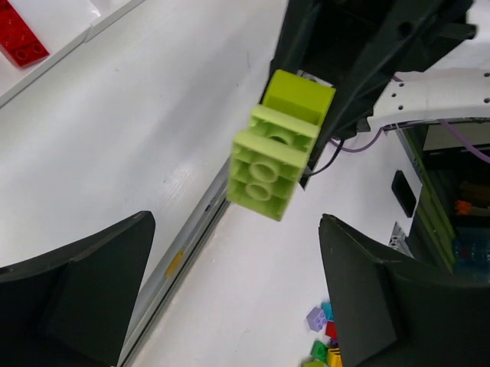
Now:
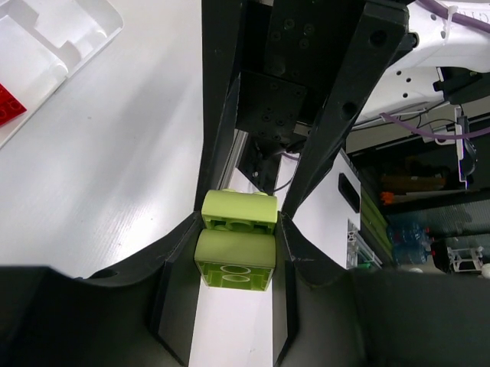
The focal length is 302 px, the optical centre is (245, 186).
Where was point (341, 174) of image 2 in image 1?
[398, 172]
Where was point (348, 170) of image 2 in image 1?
[410, 168]
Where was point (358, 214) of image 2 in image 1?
[410, 219]
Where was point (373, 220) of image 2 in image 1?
[438, 228]
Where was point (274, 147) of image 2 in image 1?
hidden
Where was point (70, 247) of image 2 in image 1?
[75, 193]
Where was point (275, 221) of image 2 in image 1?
moved
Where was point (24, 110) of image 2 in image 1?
[47, 54]
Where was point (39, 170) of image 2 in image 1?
[56, 115]
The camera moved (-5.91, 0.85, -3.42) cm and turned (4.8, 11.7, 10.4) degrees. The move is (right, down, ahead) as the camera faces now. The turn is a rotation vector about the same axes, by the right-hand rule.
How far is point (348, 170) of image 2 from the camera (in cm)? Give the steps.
Match in image 1: (410, 168)
Lens distortion: small
Without the rotation = (410, 168) rotated by (-4.8, -11.7, -10.4) degrees = (334, 172)
Shift in x = 334 - 348 = -14 px
Pixels from centre = 334 - 245 = 89 px
Depth = (focal length * move right - pixels from centre * move ahead) / shift = (302 * (-5.91) - 89 * (-3.42)) / (-14) = (-1784.82 - (-304.38)) / (-14) = -1480.44 / (-14) = 105.7 cm
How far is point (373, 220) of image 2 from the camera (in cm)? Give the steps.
Match in image 1: (438, 228)
Lens distortion: small
Without the rotation = (438, 228) rotated by (-4.8, -11.7, -10.4) degrees = (368, 221)
Shift in x = 368 - 373 = -5 px, too small to triangulate
Estimated depth ~ 402.7 cm
